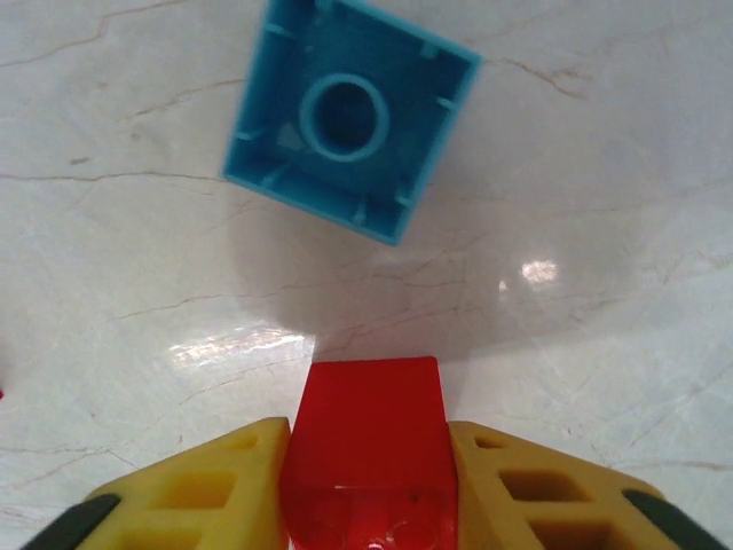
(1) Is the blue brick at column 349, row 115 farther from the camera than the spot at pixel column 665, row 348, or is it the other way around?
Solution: spot at pixel column 665, row 348
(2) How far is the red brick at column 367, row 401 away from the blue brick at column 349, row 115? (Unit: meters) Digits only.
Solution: 0.059
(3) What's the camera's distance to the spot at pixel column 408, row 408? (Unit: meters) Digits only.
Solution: 0.093
